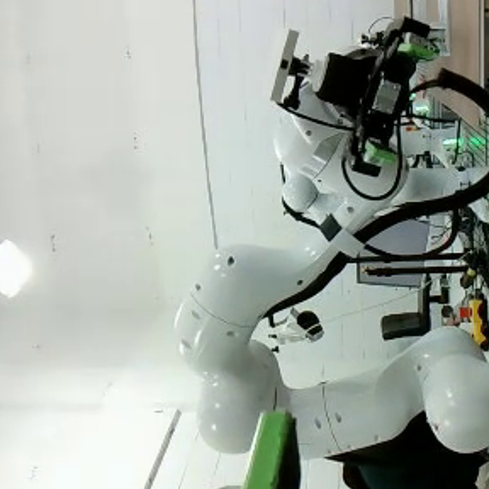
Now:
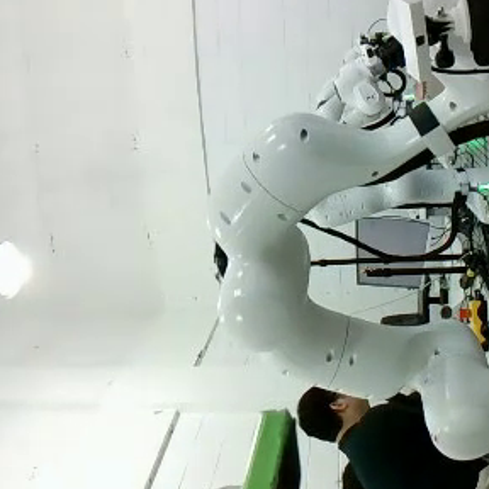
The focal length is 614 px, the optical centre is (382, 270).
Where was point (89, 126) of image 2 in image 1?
[89, 126]
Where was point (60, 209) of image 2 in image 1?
[60, 209]
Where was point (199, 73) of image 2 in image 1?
[200, 73]
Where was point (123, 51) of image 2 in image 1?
[123, 51]
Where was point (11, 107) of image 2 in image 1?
[11, 107]
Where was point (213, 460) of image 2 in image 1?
[213, 460]
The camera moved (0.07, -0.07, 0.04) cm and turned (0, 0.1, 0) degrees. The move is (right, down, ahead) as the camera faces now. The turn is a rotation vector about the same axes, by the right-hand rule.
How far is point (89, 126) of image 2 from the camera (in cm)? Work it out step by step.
In image 1: (89, 126)
Lens distortion: too large to triangulate
Depth ≈ 416.3 cm
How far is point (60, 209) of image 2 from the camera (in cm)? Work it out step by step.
In image 1: (60, 209)
Lens distortion: too large to triangulate
Depth ≈ 435.2 cm
